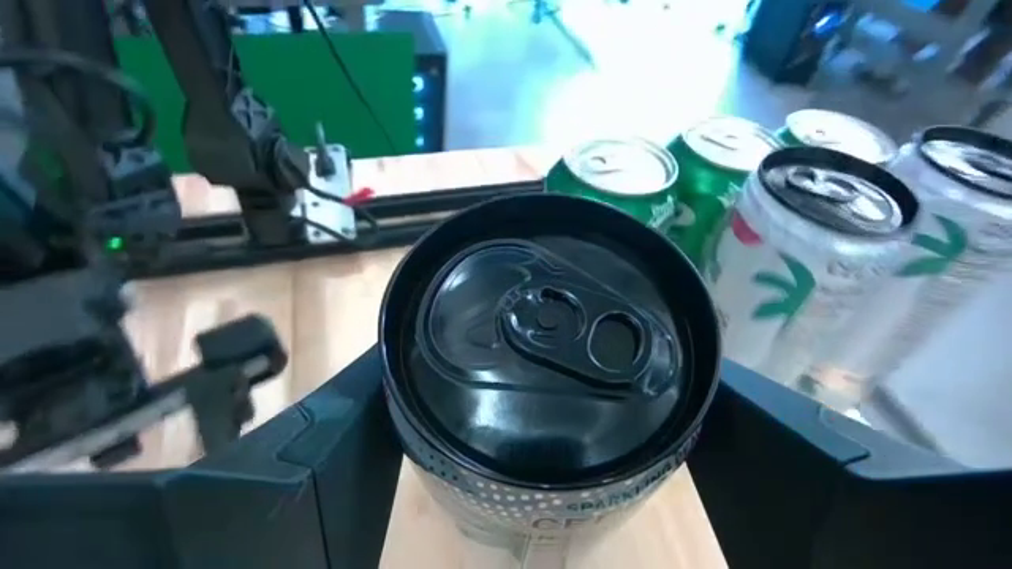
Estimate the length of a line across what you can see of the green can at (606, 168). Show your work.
Actual size ≈ 5.3 cm
Endpoints: (566, 154), (675, 193)
Apparent size = √((675 − 566)² + (193 − 154)²) = 116 px
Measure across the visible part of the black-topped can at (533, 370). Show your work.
Actual size ≈ 5.5 cm
Endpoints: (394, 417), (713, 310)
Apparent size = √((713 − 394)² + (417 − 310)²) = 336 px
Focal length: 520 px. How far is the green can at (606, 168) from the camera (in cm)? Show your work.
Depth = focal length × actual size ÷ apparent size = 520 × 5.3 ÷ 116 = 23.8 cm
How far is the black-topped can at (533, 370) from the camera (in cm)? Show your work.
Depth = focal length × actual size ÷ apparent size = 520 × 5.5 ÷ 336 = 8.5 cm
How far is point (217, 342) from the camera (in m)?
0.27
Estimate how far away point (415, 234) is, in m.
0.57
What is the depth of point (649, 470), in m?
0.07
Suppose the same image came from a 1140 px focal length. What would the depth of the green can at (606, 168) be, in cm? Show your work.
Depth = focal length × actual size ÷ apparent size = 1140 × 5.3 ÷ 116 = 52.1 cm
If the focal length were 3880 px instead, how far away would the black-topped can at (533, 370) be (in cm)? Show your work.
Depth = focal length × actual size ÷ apparent size = 3880 × 5.5 ÷ 336 = 63.5 cm
